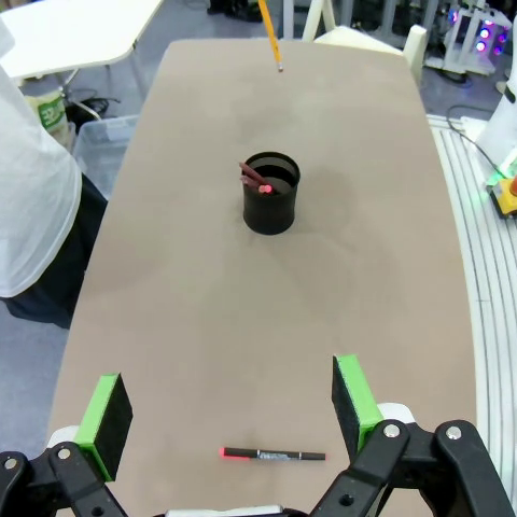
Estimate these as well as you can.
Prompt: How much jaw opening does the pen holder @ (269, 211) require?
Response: 0.073 m

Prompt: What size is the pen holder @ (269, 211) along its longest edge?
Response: 0.125 m

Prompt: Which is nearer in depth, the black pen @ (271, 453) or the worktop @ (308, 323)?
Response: the black pen

